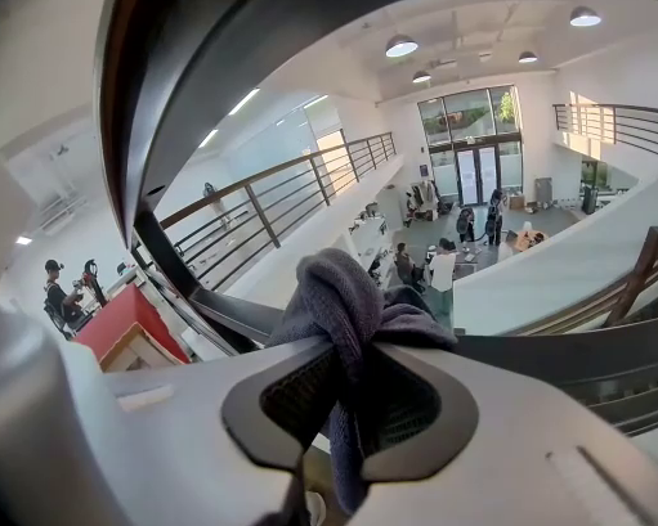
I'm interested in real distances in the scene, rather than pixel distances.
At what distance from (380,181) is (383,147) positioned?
1936mm

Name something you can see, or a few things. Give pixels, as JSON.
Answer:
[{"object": "bunched cloth", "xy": [347, 296]}, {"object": "handrail", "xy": [590, 355]}]

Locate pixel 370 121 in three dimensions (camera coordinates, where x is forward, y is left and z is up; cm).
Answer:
(487.5, -113.6, 426.3)

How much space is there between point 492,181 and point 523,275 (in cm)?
667.9

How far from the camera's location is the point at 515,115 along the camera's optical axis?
11.598 ft

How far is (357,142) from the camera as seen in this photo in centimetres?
382.9

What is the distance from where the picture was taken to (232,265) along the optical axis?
184.1 cm

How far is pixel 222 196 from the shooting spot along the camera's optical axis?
5.497 ft

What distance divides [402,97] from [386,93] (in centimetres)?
55.6

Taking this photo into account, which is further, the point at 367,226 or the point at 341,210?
the point at 367,226

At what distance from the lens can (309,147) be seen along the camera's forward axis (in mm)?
4734

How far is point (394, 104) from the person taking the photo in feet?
17.20

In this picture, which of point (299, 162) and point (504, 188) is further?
point (504, 188)

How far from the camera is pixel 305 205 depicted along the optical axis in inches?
108.93

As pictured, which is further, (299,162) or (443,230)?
(443,230)

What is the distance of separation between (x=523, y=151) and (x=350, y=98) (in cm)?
599.3

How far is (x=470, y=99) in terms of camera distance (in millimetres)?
4051

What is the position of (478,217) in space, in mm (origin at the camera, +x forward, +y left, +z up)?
(5413, -5148, 1526)
